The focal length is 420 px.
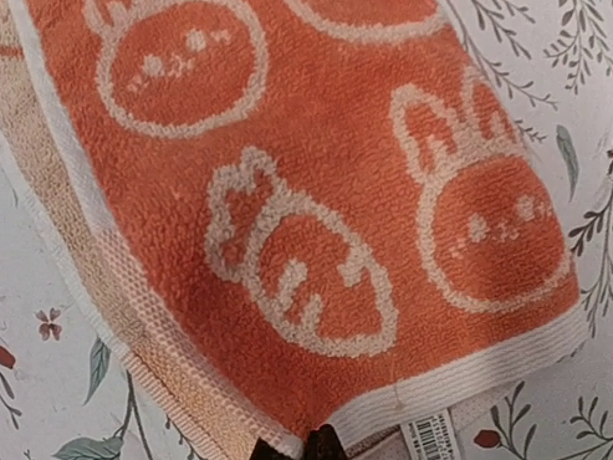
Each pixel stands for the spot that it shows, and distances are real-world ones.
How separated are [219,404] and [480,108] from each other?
11.1cm

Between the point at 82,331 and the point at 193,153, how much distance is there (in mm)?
65

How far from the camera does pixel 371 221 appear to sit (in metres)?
0.111

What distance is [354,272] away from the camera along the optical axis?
11.2 cm

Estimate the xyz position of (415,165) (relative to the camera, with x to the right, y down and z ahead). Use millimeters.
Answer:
(29, -17, 110)

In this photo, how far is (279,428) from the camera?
0.091m

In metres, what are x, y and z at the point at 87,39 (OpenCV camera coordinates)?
(-0.064, -0.056, 0.104)

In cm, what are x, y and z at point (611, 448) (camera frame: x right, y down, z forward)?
(12.8, 9.1, 13.0)

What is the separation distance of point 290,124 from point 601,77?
11.5 centimetres

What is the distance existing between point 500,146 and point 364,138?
0.040 meters

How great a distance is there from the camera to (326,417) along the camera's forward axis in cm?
11.1

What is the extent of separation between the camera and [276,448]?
0.081 metres

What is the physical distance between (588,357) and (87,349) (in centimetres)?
17.1

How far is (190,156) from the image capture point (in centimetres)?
10.7

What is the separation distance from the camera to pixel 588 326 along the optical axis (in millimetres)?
125

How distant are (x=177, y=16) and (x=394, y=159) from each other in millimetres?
73

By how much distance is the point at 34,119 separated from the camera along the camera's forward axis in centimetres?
10.7

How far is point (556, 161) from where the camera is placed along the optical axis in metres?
0.121
